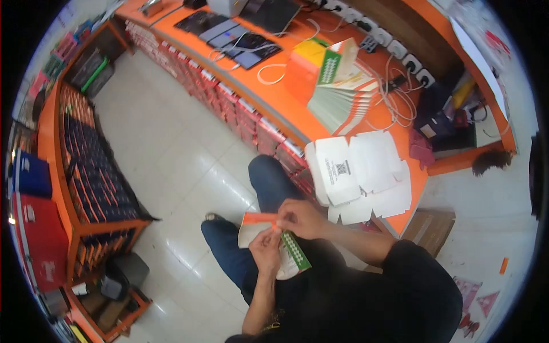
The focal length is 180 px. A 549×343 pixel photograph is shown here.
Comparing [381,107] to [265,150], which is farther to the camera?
[265,150]

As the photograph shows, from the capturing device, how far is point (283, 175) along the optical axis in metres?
0.599

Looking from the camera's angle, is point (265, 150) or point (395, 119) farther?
point (265, 150)

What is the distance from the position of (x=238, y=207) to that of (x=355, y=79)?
1.109 meters

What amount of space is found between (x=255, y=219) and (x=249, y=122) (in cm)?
43.3

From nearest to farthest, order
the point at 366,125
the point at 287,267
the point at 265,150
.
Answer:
the point at 287,267 → the point at 366,125 → the point at 265,150

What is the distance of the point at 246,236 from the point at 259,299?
0.584ft

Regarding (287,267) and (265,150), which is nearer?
(287,267)

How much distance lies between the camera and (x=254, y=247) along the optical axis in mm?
405

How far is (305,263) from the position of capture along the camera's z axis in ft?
1.148

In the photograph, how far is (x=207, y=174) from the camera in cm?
126.9

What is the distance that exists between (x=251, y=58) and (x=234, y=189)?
0.926 metres

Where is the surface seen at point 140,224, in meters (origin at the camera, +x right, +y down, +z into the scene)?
(-1.025, 0.369, 1.010)

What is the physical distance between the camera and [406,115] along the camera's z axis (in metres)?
0.502

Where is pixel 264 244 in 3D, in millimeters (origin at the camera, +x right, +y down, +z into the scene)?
(-24, 171, 418)

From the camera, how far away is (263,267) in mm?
372

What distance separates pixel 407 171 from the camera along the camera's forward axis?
466 mm

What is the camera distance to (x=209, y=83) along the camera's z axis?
641 millimetres

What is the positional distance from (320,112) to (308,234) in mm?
306

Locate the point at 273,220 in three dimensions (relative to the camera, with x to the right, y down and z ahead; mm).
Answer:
(-3, 103, 403)

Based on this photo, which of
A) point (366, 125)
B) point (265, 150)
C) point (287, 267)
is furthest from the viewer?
point (265, 150)

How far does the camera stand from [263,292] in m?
0.354

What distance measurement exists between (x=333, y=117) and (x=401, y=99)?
409mm
